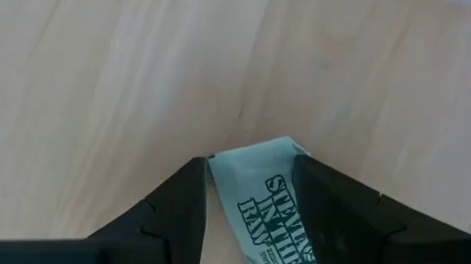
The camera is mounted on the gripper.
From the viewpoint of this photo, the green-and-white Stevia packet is 4.2 in away.
